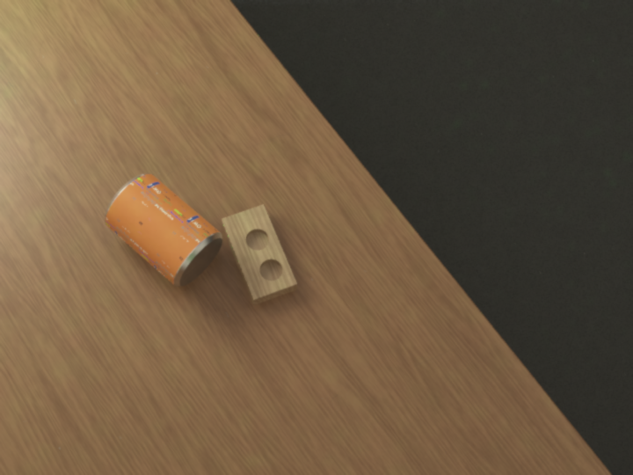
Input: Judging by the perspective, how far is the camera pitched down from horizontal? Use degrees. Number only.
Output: 68
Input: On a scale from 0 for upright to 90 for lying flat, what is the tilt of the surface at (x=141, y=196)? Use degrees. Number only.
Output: 86
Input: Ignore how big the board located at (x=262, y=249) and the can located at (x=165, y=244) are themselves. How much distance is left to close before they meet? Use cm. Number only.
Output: 1.1
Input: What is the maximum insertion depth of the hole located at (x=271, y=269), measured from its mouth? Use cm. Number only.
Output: 1.0
